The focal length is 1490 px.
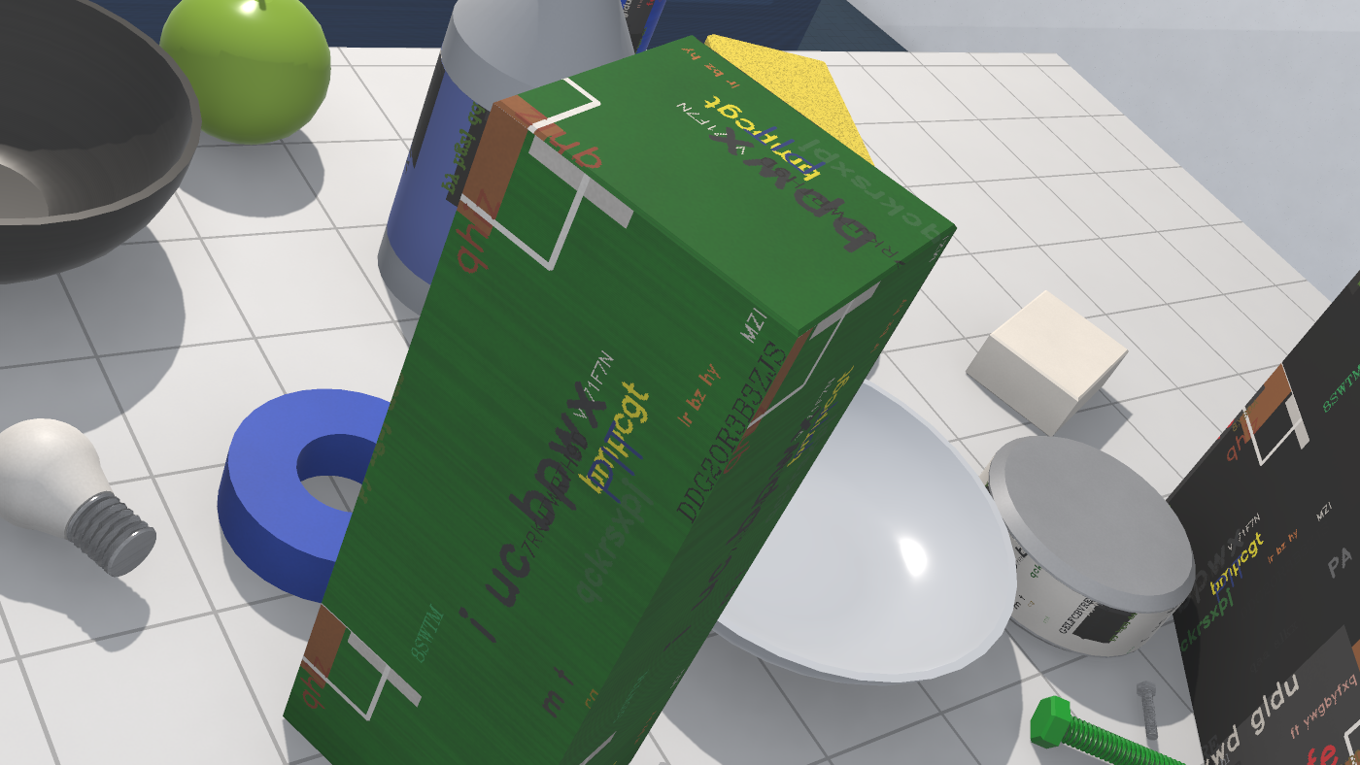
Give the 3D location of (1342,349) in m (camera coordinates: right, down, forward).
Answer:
(0.235, -0.012, 0.529)

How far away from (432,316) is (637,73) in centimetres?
6.6

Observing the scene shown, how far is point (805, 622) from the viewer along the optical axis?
1.619 feet

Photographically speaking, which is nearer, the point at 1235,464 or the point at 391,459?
the point at 391,459

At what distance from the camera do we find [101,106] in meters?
0.521

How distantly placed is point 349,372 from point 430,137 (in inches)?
3.34

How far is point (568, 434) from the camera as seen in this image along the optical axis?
299 millimetres

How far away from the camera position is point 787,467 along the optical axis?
32.9cm

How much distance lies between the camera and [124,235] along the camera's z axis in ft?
1.513

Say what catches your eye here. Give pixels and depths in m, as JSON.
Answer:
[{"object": "bulb", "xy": [68, 494], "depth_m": 0.397}, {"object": "box", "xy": [602, 413], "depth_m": 0.291}]

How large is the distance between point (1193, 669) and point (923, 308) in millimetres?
203

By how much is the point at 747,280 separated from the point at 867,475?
297 mm

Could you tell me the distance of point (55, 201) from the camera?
507 mm

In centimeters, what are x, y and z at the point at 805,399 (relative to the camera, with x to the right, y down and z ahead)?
(2.5, 0.3, 29.8)

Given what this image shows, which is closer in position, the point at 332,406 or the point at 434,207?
the point at 332,406

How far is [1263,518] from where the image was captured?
53.8cm

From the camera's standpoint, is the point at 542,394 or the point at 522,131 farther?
the point at 542,394

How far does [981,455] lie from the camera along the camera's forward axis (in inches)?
23.88
